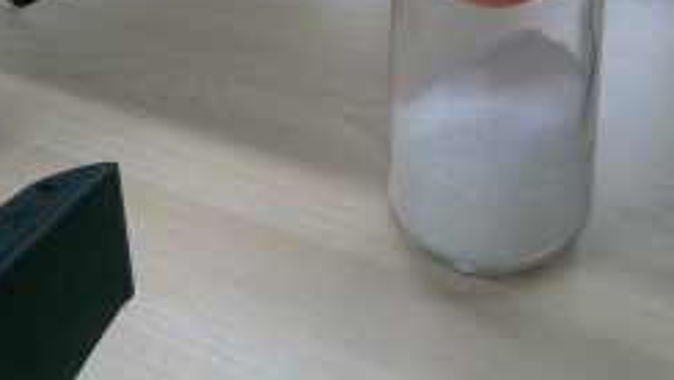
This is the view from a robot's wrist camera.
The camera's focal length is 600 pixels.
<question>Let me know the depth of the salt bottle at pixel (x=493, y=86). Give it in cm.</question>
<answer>16.5</answer>
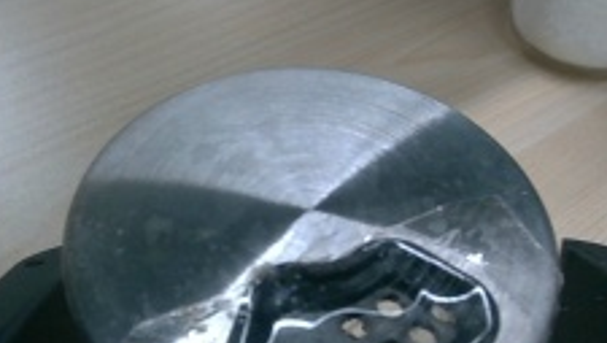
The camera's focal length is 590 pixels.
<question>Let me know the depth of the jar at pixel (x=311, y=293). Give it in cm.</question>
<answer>8.6</answer>
